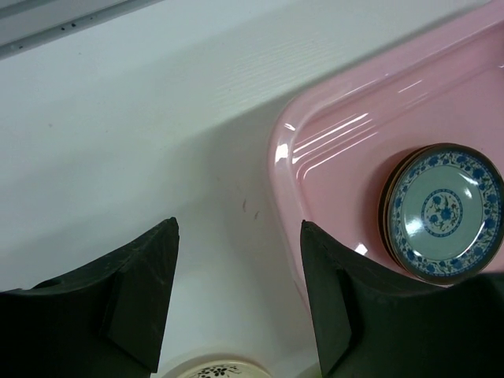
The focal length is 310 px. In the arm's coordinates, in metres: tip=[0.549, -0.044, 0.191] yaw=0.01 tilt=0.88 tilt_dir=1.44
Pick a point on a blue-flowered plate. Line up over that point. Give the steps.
Blue-flowered plate: pixel (445, 228)
Going straight down, the gripper lands at: (221, 207)
Gap right in the image ≈ 0.243 m
Gap up in the image ≈ -0.027 m
Image right, in the arm's axes = (cos(yaw), sin(yaw)) = (cos(0.01), sin(0.01)) = (1.000, 0.010)
Image up, in the arm's axes = (-sin(yaw), cos(yaw)) = (-0.010, 1.000)
Move = gap right × image right + gap up × image up = 0.243 × (1.000, 0.010) + (-0.027) × (-0.010, 1.000) = (0.243, -0.025) m
Target = tip + move = (0.549, -0.044) + (0.243, -0.025) = (0.792, -0.069) m
Distance to move = √(0.243² + (-0.025)²) = 0.244 m
Already lined up (within 0.02 m)? 0.244 ≥ 0.02, so no
